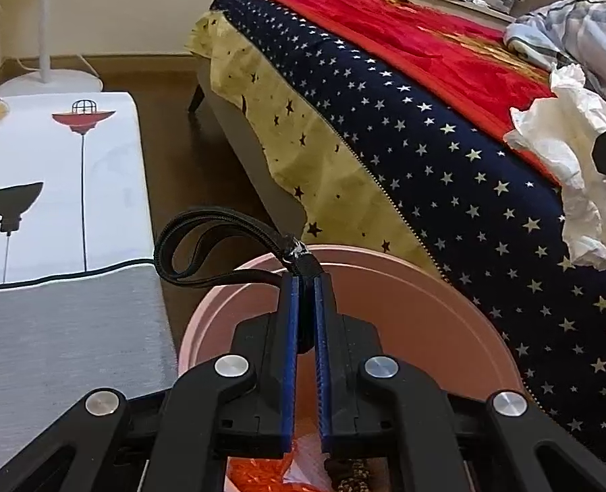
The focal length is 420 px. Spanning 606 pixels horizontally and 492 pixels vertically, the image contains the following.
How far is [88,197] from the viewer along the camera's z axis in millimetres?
328

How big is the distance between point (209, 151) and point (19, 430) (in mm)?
1029

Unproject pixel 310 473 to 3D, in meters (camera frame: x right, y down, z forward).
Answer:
(0.008, 0.267, 0.432)

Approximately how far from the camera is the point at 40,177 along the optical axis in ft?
1.091

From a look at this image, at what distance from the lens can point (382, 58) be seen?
0.432m

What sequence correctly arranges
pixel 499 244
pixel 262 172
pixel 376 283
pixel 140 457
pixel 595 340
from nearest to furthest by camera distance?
pixel 140 457 → pixel 595 340 → pixel 499 244 → pixel 376 283 → pixel 262 172

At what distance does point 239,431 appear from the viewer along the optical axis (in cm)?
6.8

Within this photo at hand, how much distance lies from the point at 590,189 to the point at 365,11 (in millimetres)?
625

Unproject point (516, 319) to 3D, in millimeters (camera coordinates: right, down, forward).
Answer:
(165, 62, 293)

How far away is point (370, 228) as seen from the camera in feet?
1.406

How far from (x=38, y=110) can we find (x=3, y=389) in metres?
0.362

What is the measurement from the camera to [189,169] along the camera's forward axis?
3.439 feet

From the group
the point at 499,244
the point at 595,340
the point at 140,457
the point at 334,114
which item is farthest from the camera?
the point at 334,114

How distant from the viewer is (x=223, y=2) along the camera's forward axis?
2.881 feet

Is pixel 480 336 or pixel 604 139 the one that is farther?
pixel 480 336

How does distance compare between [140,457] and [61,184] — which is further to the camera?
[61,184]

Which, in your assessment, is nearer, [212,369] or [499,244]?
[212,369]

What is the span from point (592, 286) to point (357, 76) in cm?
33.1

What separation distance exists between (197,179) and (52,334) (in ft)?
2.732

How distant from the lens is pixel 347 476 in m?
0.417

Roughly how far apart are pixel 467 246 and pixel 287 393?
0.285m

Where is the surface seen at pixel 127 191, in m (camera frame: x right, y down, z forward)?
(-0.156, -0.045, 0.344)

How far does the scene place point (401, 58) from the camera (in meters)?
0.429
